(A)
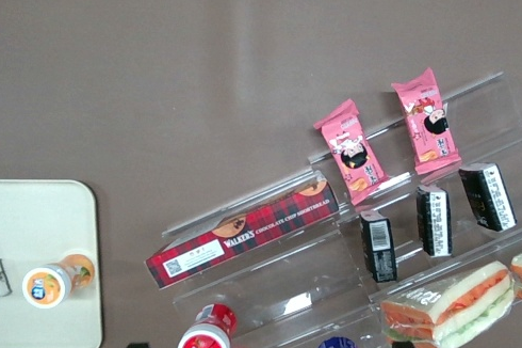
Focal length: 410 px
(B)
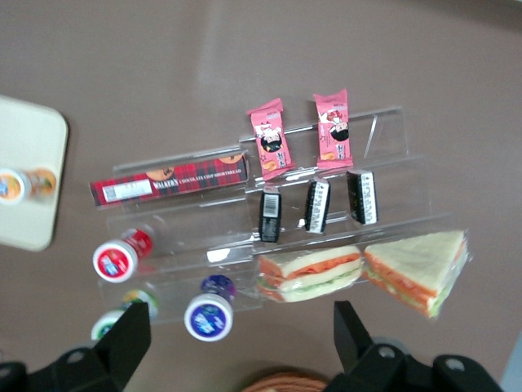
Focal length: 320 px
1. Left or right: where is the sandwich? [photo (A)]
Right.
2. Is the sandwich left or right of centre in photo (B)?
Right.
